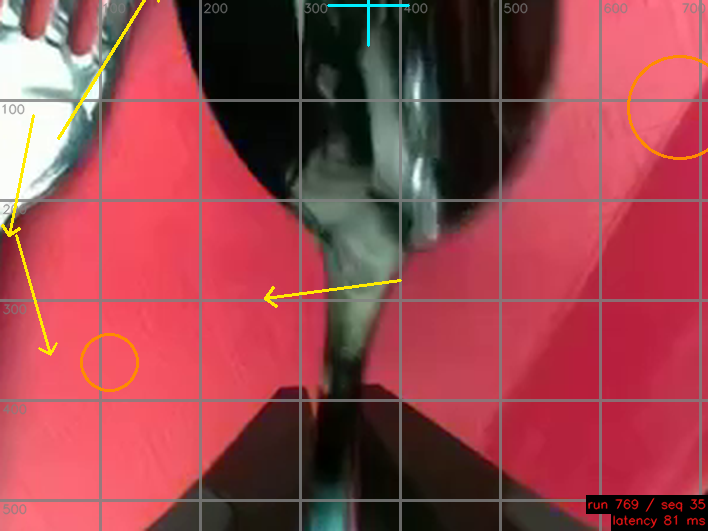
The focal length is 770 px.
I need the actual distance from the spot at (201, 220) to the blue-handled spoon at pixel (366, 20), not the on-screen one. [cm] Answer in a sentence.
The real-world distance between the spot at (201, 220) and the blue-handled spoon at pixel (366, 20) is approximately 3.8 cm.
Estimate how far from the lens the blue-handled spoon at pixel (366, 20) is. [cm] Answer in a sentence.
From where the picture was taken, the blue-handled spoon at pixel (366, 20) is about 7.9 cm away.
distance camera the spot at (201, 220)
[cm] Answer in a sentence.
The distance between the camera and the spot at (201, 220) comes out to 10.3 cm.
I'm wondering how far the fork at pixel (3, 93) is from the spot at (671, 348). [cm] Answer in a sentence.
The real-world distance between the spot at (671, 348) and the fork at pixel (3, 93) is approximately 9.5 cm.
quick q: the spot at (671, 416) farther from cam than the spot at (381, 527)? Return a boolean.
true
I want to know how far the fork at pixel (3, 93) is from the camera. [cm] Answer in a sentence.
Seen from the camera, the fork at pixel (3, 93) lies at a depth of 9.3 cm.
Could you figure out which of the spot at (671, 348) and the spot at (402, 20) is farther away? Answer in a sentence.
Comparing the spot at (671, 348) with the spot at (402, 20), the object at greater depth is the spot at (671, 348).
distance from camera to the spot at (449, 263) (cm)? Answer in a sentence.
The range from the camera to the spot at (449, 263) is 11.1 cm.
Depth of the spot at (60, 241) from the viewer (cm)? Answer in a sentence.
The camera is separated from the spot at (60, 241) by 10.2 cm.
